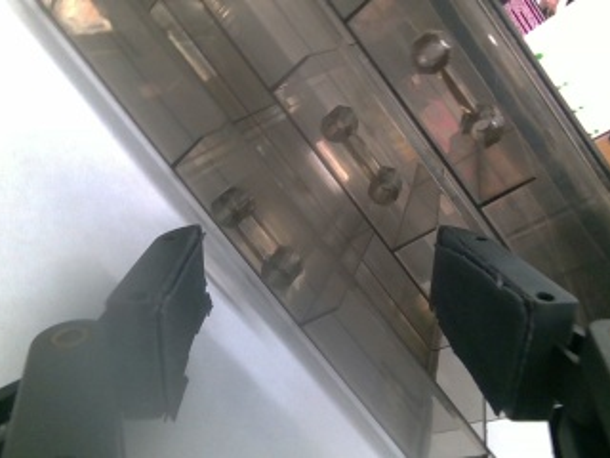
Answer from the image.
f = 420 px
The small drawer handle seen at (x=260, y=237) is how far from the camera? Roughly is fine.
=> 6 inches
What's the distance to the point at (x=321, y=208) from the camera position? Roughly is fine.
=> 5 inches
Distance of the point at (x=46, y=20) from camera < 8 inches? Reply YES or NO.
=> YES
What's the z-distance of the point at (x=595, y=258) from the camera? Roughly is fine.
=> 5 inches
